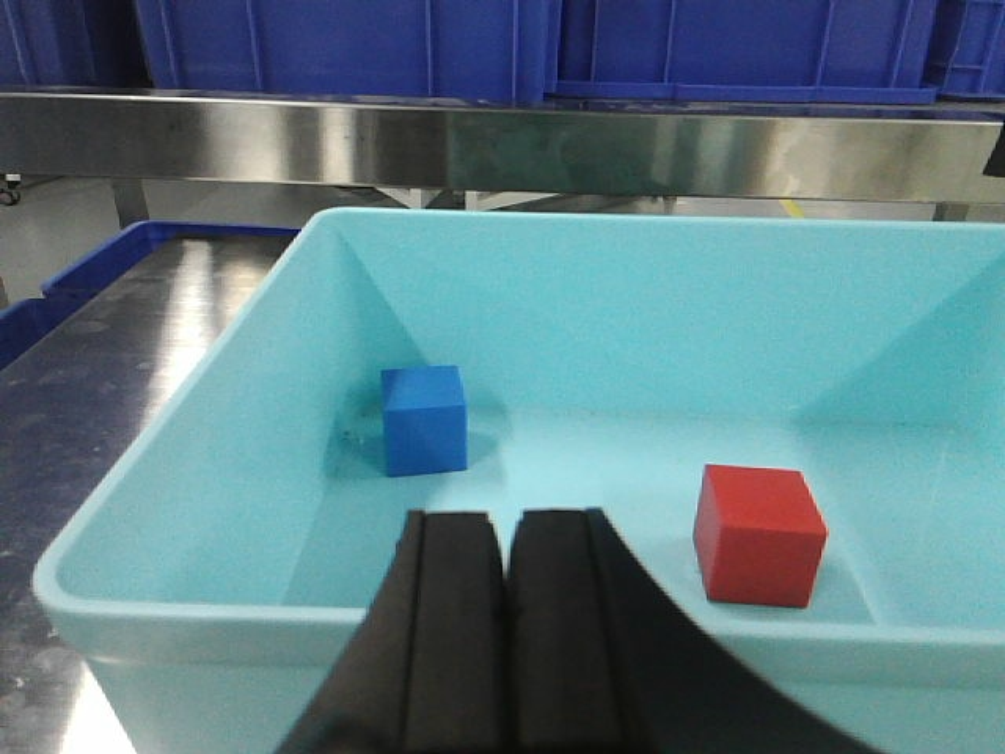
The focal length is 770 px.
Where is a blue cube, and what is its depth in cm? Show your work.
Pixel: (424, 420)
Edge pixels: (422, 367), (427, 473)
Span in the image = √((427 - 422)² + (473 - 367)²) = 106 px
True span ≈ 4.8 cm
Depth = focal length × true span / span in the image = 770 × 4.8 / 106 = 34.9 cm
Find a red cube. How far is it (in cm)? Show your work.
Pixel: (759, 533)
Edge pixels: (756, 606), (765, 468)
Span in the image = √((765 - 756)² + (606 - 468)²) = 138 px
True span ≈ 4.8 cm
Depth = focal length × true span / span in the image = 770 × 4.8 / 138 = 26.8 cm
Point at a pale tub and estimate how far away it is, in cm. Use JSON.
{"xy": [236, 456], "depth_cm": 23.5}
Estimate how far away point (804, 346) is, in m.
0.366
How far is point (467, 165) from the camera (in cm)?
55.0
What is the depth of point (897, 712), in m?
0.152
